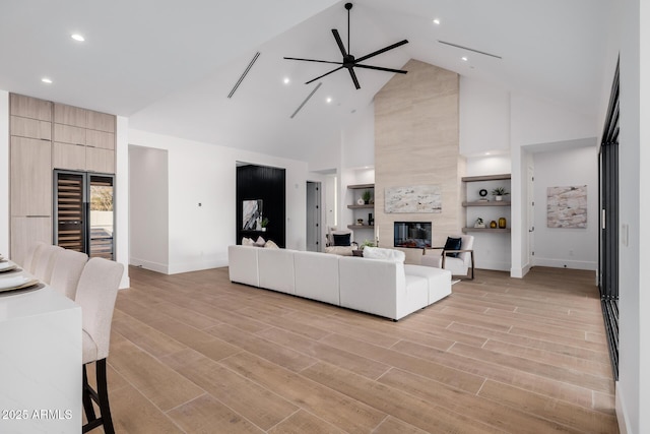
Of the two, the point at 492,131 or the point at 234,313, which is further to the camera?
the point at 492,131

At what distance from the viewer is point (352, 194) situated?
31.5ft

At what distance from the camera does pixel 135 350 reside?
2979 millimetres

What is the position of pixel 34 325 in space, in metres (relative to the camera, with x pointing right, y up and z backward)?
(-1.15, -0.43, -1.33)

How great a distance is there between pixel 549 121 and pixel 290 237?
21.6 ft

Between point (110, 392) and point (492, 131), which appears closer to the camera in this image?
point (110, 392)

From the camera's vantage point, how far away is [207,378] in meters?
2.46

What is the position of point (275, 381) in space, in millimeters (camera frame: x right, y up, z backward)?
(-350, -1169, -2402)

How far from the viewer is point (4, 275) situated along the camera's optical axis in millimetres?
2139

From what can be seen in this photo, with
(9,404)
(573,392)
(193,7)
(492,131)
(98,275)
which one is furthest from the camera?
(492,131)

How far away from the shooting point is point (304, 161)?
390 inches

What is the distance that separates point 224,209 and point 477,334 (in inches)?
246

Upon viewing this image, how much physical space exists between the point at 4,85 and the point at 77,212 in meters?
1.83

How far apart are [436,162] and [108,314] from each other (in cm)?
701

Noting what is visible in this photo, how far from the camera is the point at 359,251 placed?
509 cm

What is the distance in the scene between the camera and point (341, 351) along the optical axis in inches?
116

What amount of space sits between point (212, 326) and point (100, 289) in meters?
2.01

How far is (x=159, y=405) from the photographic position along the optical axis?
211 centimetres

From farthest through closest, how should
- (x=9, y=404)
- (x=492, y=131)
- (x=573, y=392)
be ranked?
(x=492, y=131) > (x=573, y=392) > (x=9, y=404)

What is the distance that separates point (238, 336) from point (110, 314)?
170cm

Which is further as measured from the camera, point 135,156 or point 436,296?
point 135,156

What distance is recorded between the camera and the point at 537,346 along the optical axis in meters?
3.05

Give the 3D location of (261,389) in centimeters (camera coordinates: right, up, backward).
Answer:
(-43, -117, -229)
